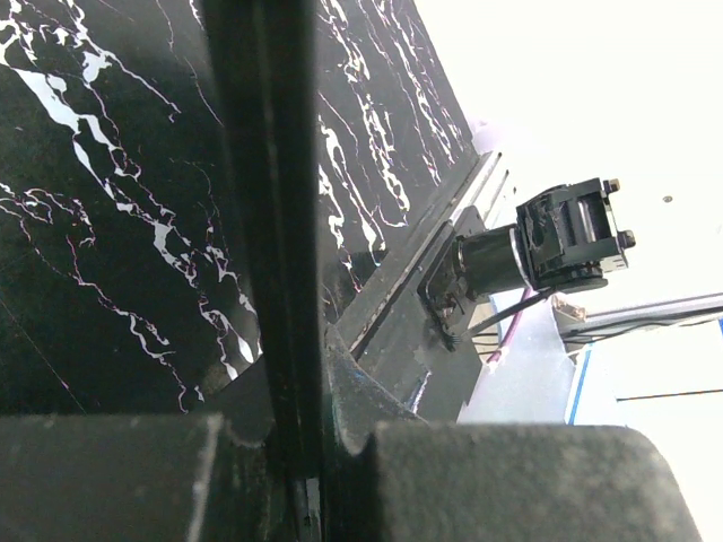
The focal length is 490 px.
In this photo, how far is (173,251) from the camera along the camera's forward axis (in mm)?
228

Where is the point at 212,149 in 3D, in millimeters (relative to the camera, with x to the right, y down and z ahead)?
(-83, -68, 266)

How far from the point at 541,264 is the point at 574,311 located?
40.1cm

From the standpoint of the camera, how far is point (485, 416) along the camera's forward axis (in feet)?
1.553

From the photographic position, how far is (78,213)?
192 millimetres

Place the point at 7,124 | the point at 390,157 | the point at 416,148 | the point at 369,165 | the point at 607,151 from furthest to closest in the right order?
the point at 607,151
the point at 416,148
the point at 390,157
the point at 369,165
the point at 7,124

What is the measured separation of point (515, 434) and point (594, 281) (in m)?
0.428

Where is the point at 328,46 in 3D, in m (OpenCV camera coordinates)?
(-0.028, -0.187, 0.406)

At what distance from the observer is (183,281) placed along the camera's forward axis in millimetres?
229

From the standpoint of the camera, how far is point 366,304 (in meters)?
0.358

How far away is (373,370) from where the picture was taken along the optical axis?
0.345 m

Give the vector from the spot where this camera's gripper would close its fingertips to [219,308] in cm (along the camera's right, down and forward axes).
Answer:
(-5.6, 0.0, 9.4)

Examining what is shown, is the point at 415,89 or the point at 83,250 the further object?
the point at 415,89

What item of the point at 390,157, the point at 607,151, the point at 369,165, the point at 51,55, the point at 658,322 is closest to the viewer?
the point at 51,55

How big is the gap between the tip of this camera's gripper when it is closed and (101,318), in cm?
9.9

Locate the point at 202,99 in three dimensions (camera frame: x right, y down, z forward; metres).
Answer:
(-0.090, -0.097, 0.269)

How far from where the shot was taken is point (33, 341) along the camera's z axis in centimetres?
16.7

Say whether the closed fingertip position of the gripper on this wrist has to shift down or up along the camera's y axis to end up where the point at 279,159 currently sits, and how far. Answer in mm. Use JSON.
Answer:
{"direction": "up", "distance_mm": 29}

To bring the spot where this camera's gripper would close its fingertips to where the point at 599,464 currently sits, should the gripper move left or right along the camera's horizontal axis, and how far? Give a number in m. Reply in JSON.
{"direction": "right", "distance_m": 0.032}

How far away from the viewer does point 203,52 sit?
0.279m

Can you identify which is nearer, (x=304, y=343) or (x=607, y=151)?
(x=304, y=343)

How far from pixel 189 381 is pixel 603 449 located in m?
0.211

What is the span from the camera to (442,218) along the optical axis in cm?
51.0

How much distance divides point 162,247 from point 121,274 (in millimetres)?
26

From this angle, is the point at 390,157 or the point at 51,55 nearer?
the point at 51,55

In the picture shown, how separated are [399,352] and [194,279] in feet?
0.629

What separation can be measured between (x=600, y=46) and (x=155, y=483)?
72.2 cm
